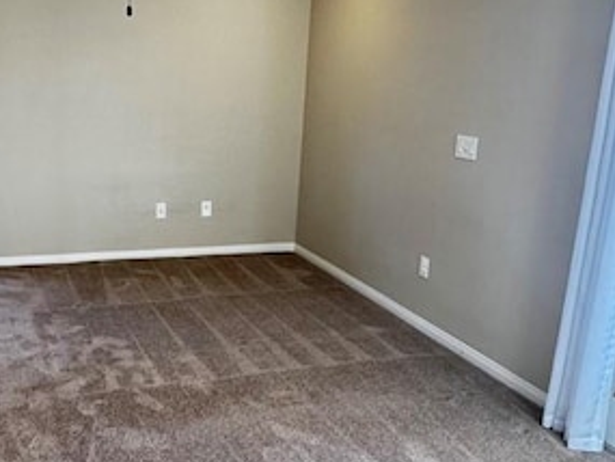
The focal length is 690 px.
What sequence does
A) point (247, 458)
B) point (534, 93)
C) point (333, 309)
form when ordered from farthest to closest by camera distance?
point (333, 309)
point (534, 93)
point (247, 458)

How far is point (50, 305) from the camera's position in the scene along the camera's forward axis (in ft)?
14.2

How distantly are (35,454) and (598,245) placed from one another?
2506mm

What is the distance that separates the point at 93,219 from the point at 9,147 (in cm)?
83

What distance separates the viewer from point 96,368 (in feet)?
11.6

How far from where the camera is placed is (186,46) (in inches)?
206

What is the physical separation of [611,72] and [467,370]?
171 centimetres

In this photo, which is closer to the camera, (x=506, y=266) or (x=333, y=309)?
(x=506, y=266)

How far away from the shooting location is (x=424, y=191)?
14.3 ft

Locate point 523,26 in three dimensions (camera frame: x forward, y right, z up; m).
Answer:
(3.59, 1.05, 1.01)

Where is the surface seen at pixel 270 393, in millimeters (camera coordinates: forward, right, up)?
(3451, -194, -813)

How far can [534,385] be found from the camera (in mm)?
3620

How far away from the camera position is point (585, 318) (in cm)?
313

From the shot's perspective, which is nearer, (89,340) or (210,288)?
(89,340)

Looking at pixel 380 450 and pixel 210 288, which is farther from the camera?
pixel 210 288

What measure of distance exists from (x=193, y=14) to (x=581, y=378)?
369 cm

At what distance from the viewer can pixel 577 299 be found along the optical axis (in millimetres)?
3191

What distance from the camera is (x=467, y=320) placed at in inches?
159

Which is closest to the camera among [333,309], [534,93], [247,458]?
[247,458]

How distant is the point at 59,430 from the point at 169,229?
9.11 feet

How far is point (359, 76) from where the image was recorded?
16.3 feet

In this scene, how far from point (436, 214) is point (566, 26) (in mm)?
1301

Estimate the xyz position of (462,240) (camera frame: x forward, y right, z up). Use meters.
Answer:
(4.07, 0.86, -0.06)
